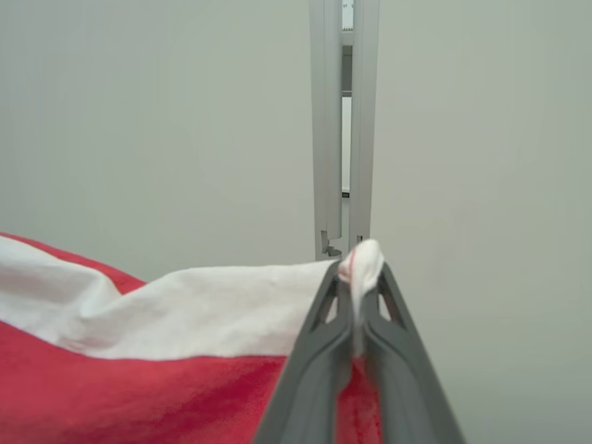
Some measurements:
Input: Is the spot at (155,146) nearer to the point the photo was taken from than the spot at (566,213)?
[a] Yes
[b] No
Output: b
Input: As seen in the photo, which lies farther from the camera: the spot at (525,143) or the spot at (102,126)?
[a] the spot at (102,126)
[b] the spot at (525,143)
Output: a
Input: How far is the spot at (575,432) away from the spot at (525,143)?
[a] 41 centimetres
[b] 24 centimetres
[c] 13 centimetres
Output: a
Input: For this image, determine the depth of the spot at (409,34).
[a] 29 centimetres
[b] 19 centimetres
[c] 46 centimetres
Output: c
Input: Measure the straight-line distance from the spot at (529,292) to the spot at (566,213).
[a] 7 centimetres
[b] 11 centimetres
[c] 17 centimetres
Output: b
